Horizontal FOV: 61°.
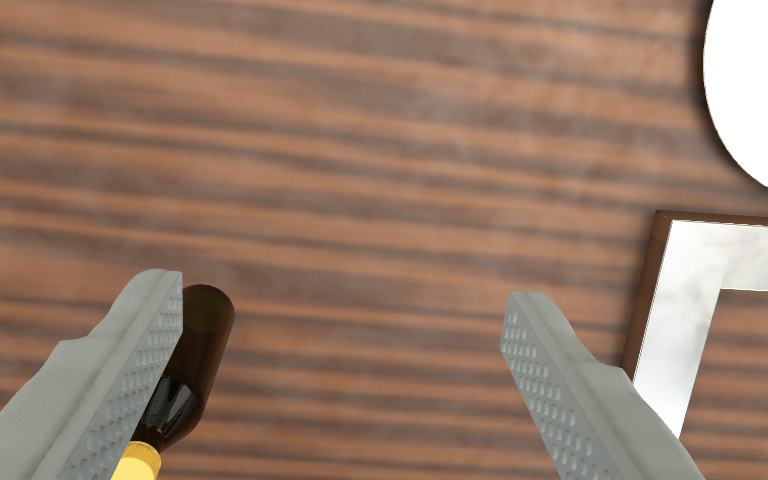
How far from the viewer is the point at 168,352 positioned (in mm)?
148

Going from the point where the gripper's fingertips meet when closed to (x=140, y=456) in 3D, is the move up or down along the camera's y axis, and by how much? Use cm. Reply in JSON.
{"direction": "down", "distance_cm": 10.5}

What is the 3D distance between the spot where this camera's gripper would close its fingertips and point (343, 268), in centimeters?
41.1

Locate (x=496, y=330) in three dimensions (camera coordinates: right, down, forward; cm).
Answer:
(10.4, 8.3, 60.7)

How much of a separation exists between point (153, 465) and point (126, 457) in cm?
1.6

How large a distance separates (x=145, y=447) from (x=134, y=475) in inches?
0.65

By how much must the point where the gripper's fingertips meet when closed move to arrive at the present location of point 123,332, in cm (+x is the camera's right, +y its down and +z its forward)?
(-4.1, 0.0, -4.0)

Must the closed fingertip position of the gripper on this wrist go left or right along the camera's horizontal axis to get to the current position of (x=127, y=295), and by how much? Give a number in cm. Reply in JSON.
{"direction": "left", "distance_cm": 4.7}

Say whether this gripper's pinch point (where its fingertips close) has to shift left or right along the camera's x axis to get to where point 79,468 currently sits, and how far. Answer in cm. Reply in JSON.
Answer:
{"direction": "left", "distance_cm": 3.5}

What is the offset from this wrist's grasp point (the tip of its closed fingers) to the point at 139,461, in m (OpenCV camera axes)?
(-0.128, 0.107, 0.204)

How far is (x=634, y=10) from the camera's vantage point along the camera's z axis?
52.2 cm

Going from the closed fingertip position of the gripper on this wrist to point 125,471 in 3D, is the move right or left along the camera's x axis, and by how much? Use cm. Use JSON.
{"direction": "left", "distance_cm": 13.7}

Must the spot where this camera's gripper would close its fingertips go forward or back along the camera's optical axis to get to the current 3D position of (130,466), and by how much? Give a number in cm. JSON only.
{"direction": "forward", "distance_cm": 20.5}

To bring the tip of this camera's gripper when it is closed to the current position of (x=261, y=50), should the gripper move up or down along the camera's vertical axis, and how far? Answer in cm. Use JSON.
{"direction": "up", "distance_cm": 16.6}

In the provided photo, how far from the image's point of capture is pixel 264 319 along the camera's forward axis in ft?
1.929

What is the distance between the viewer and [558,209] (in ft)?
1.878

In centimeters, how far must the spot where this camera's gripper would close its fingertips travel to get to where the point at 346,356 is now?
44.9

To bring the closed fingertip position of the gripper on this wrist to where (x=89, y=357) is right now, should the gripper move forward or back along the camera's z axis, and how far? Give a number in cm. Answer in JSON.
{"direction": "back", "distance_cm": 4.9}

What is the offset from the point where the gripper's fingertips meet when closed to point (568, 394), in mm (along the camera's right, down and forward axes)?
(44, 11, -43)
